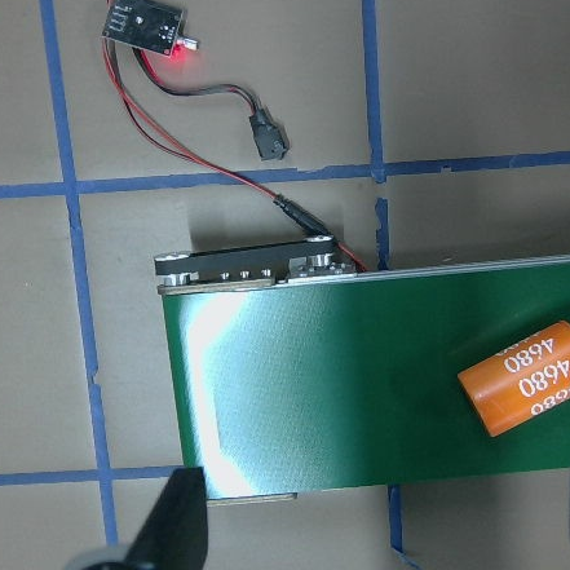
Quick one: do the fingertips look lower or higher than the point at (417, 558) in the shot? higher
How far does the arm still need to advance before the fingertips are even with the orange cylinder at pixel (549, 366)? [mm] 236
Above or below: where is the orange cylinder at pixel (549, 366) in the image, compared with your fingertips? above
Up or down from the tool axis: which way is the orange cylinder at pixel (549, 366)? down
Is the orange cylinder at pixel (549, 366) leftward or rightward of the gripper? right
